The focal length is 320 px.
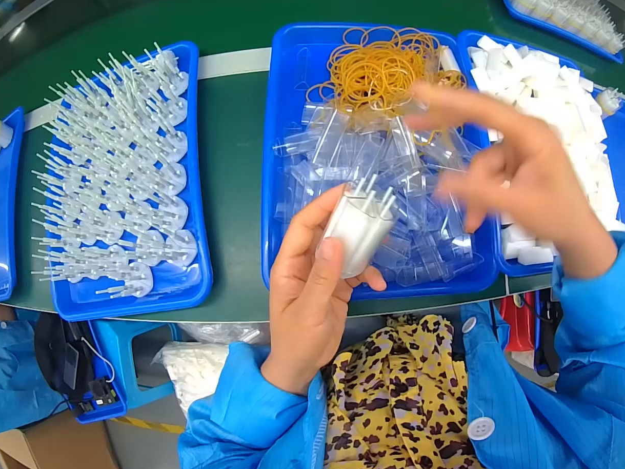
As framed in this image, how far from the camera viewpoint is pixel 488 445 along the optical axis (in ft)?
0.480

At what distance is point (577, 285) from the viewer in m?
0.178

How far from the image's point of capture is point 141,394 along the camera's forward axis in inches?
28.25

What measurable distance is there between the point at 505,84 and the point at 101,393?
3.446 feet

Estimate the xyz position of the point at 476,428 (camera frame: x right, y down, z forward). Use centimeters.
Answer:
(10.7, 13.6, 16.5)

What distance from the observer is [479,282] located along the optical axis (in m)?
0.304

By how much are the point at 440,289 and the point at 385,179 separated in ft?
0.428

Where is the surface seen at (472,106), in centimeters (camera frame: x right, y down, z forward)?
(8.1, -6.7, 13.8)

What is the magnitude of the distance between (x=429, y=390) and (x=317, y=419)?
8.9 centimetres

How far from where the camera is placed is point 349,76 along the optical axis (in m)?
0.328

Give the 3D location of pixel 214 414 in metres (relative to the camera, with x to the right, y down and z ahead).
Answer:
(-0.101, 0.175, 0.263)

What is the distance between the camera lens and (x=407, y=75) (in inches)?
12.49

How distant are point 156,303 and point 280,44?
0.333 metres

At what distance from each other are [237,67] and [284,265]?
28.2 centimetres

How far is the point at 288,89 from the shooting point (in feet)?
1.100

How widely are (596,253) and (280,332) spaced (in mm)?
233

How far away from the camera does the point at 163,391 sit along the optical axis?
33.19 inches

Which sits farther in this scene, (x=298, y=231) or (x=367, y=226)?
(x=298, y=231)

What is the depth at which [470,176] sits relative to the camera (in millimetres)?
190
